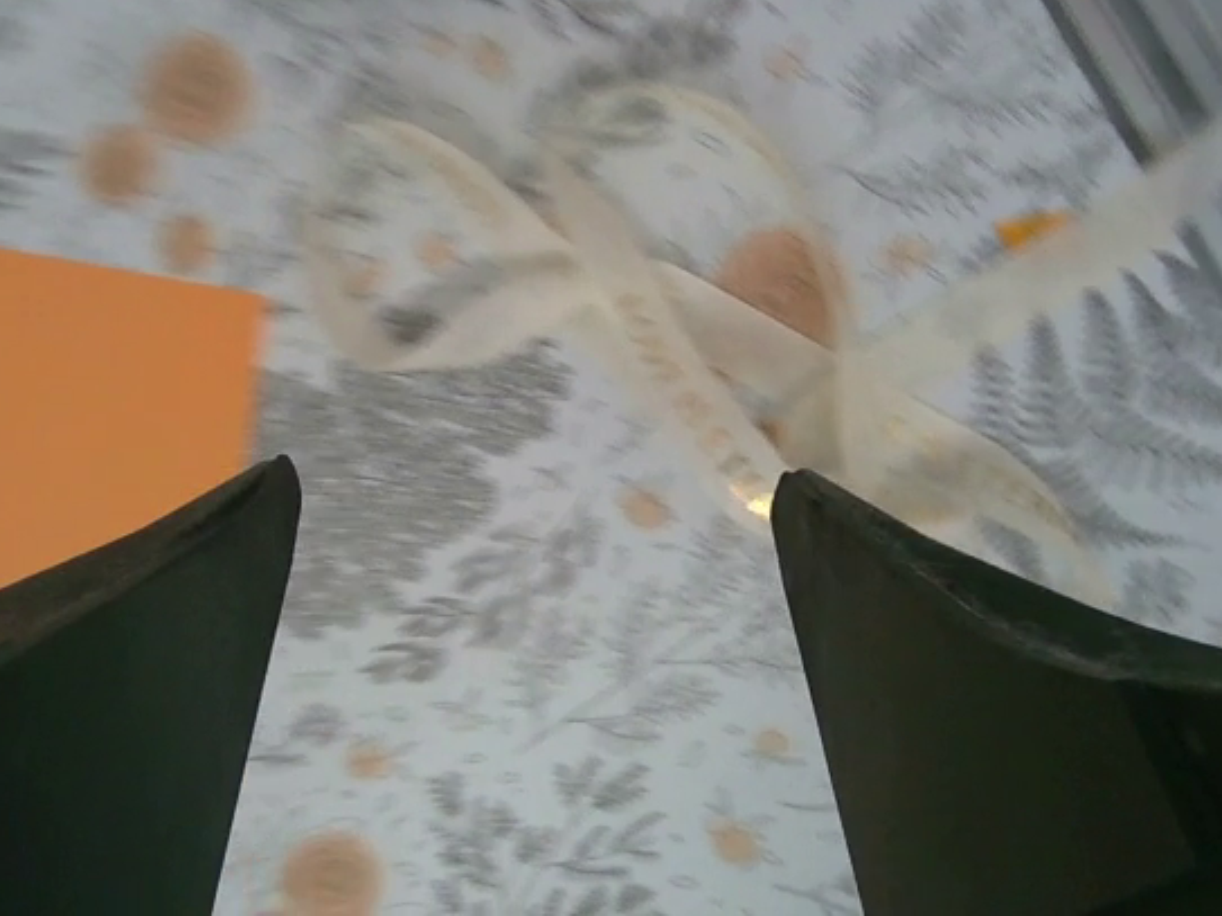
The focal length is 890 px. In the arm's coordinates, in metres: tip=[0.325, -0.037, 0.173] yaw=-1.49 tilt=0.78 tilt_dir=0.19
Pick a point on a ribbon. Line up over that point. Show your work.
Ribbon: pixel (676, 354)
Spot straight below the gripper: (592, 383)
Error right in the image ≈ 0.030 m
Error up in the image ≈ 0.011 m
Image right, in the arm's axes = (cos(yaw), sin(yaw)) = (cos(-1.49), sin(-1.49)) = (0.081, -0.997)
Image up, in the arm's axes = (-sin(yaw), cos(yaw)) = (0.997, 0.081)
Move = error right × image right + error up × image up = 0.030 × (0.081, -0.997) + 0.011 × (0.997, 0.081) = (0.013, -0.029) m
Target = tip + move = (0.325, -0.037) + (0.013, -0.029) = (0.338, -0.066) m
Distance to move = √(0.013² + (-0.029)²) = 0.032 m
Lined up already (within 0.02 m)? 0.032 ≥ 0.02, so no
